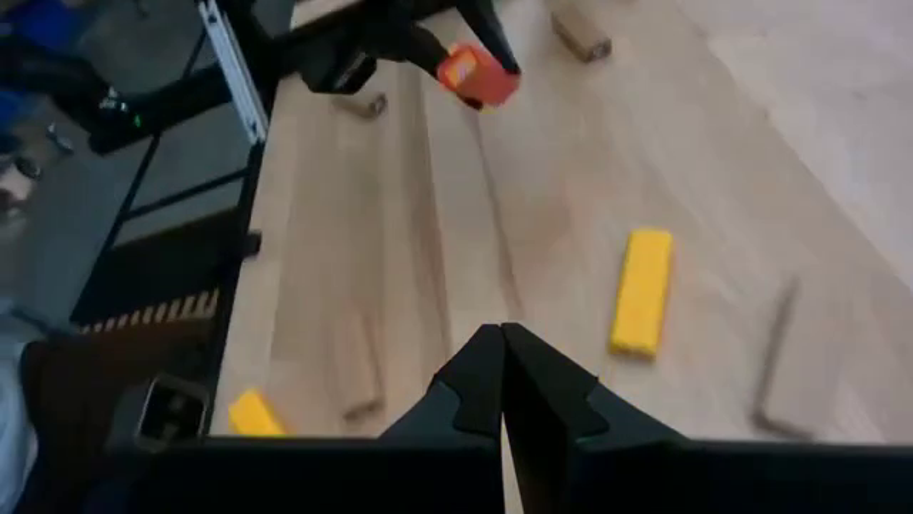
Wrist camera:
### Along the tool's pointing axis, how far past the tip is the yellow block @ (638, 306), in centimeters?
approximately 12.8 centimeters

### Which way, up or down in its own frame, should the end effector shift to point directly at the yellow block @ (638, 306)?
down

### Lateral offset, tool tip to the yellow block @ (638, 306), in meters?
right 0.086 meters

